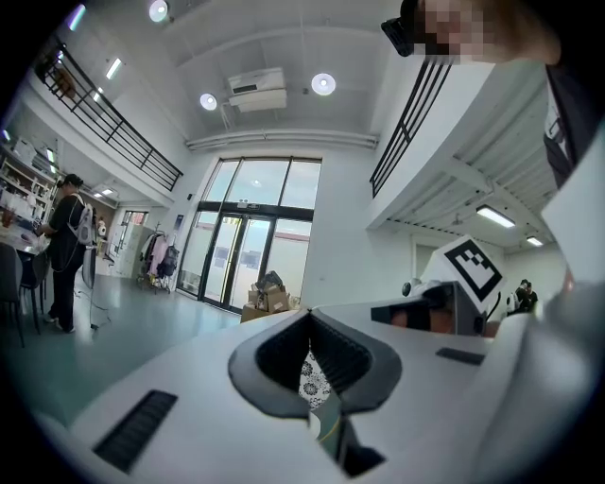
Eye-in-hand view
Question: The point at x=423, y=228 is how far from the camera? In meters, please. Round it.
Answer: 2.75m.

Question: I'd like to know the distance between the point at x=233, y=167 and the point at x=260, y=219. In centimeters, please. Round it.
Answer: 224cm.

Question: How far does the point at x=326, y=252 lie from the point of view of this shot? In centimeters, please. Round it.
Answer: 289cm.

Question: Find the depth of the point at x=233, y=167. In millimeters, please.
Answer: 4014mm.

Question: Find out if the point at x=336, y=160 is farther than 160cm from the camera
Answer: Yes.

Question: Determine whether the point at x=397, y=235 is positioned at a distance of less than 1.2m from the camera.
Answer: No.

